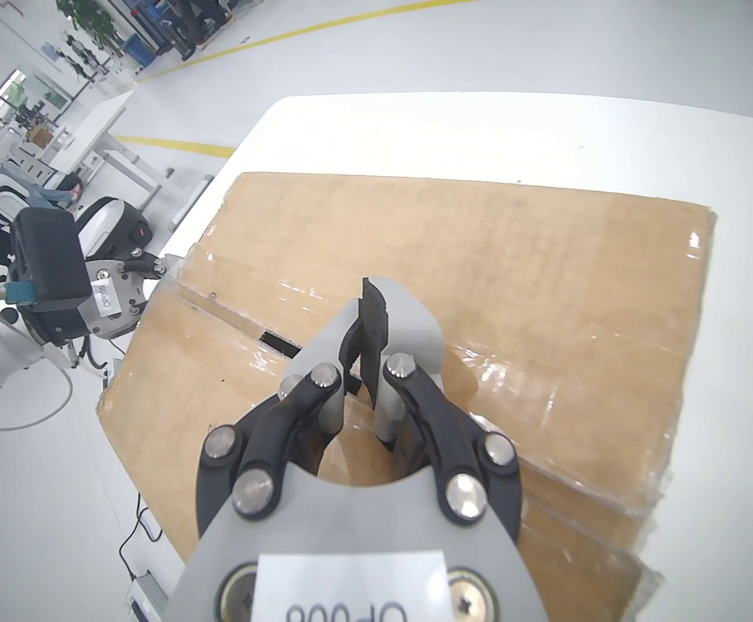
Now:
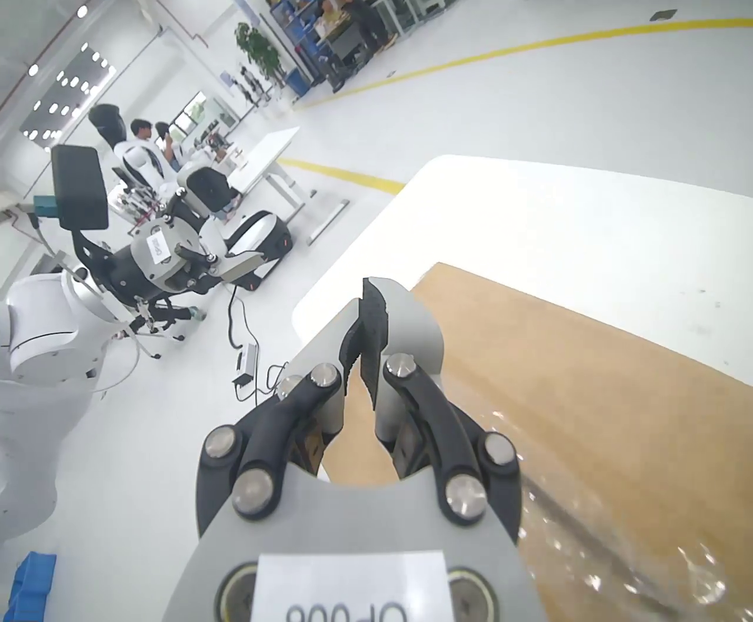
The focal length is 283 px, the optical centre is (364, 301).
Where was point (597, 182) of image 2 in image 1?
[427, 98]
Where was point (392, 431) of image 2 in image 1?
on the gripper
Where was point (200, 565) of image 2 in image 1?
on the gripper
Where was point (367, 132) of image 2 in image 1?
[226, 101]
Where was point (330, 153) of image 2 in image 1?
[186, 126]
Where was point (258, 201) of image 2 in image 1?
[102, 188]
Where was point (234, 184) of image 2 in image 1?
[58, 165]
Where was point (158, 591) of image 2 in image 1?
out of view
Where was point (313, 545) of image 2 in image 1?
on the gripper
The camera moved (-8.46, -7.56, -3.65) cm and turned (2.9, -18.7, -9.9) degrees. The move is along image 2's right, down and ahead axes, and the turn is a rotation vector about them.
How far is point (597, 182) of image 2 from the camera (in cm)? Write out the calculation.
Same point in image 1: (427, 98)
Lens distortion: too large to triangulate
Depth ~ 41.2 cm
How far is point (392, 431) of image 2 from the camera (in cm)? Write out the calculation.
Same point in image 1: it moves with the camera, so can't triangulate
Depth ~ 9.2 cm
